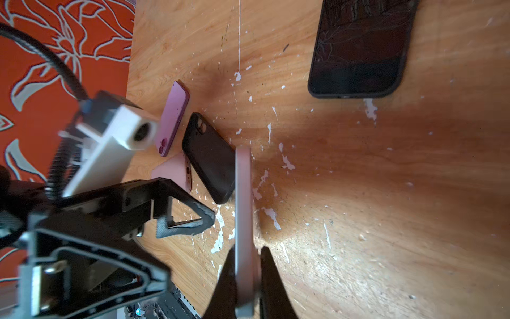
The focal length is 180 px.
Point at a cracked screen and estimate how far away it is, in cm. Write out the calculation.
Location: (358, 50)
Edges: (316, 39), (407, 56)
Span in the image = √((407 - 316)² + (56 - 39)²) = 93 px
True span ≈ 7.7 cm
Depth = focal length × true span / span in the image = 180 × 7.7 / 93 = 14.9 cm
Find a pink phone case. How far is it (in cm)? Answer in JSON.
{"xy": [174, 171], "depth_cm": 34.4}
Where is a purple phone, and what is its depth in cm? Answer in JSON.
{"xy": [172, 118], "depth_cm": 37.3}
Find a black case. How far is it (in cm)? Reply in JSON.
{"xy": [210, 157], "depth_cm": 28.6}
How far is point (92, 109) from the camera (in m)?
0.15
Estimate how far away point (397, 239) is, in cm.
13.4
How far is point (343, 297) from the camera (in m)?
0.15
